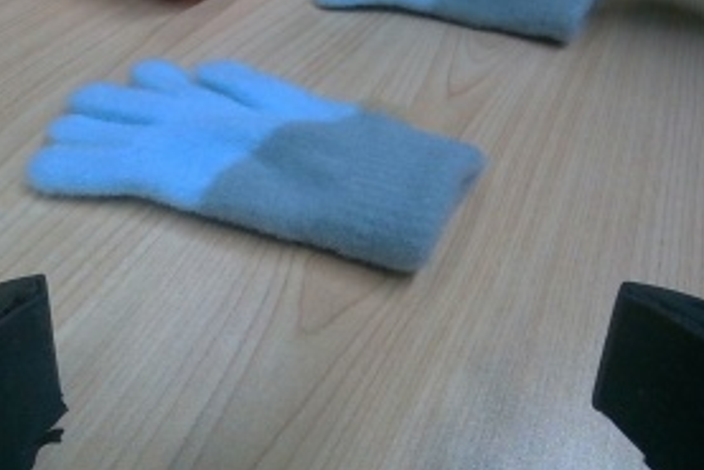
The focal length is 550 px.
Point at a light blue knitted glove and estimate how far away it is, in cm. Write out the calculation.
Pixel: (217, 143)
Endpoints: (70, 112), (459, 198)
Apparent size = √((459 − 70)² + (198 − 112)²) = 398 px
Actual size ≈ 12.9 cm
Distance from the camera = focal length × actual size / apparent size = 550 × 12.9 / 398 = 17.8 cm
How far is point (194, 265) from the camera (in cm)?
15.4
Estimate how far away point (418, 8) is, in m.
0.254
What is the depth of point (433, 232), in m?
0.148
